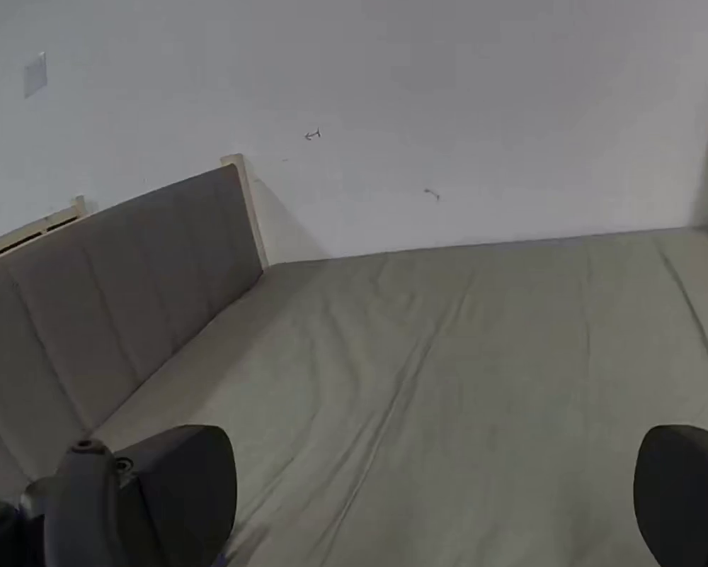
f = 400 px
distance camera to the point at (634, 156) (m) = 0.91
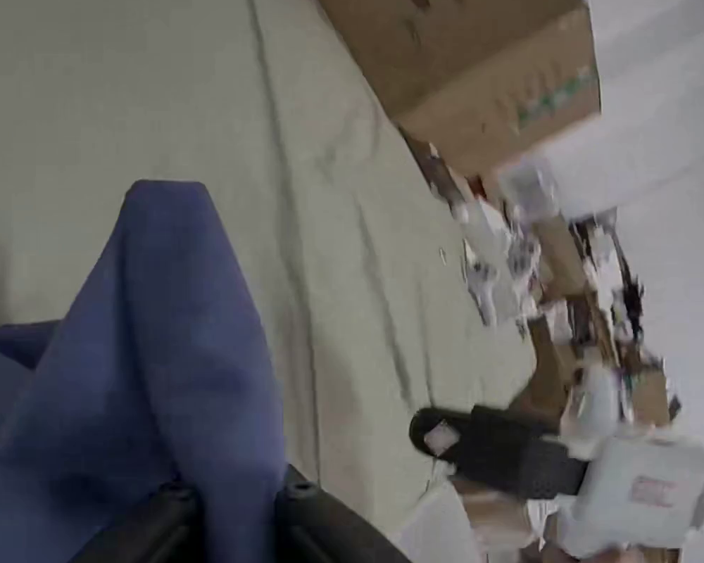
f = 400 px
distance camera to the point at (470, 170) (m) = 1.15
